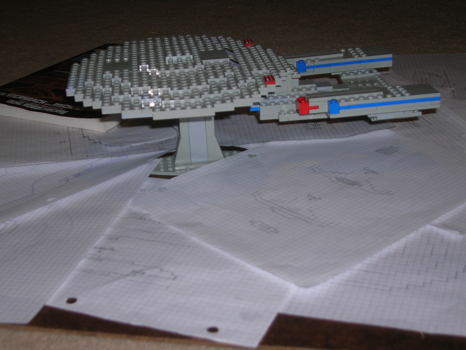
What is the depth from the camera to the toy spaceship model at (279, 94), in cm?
72.0
